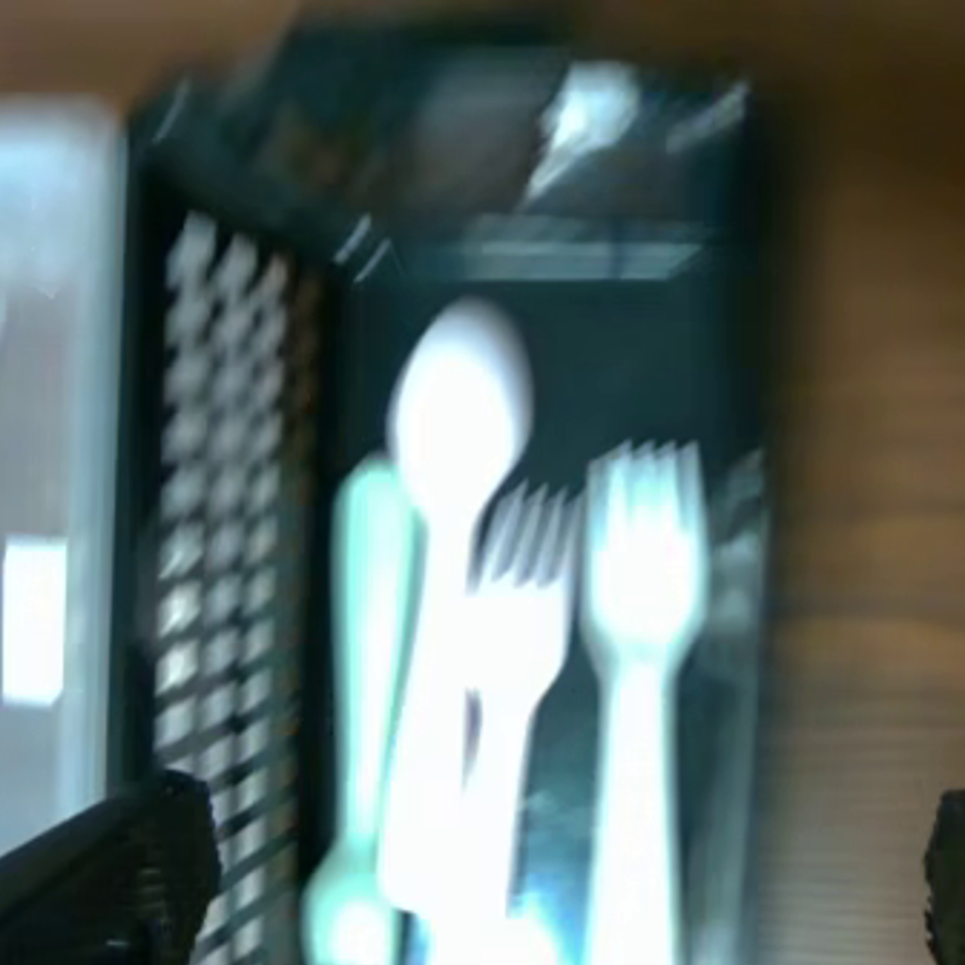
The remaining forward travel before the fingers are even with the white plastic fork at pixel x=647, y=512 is 14.7cm.
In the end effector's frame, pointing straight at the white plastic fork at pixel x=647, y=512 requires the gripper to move down.
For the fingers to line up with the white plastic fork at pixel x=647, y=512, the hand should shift 2.0cm to the right.
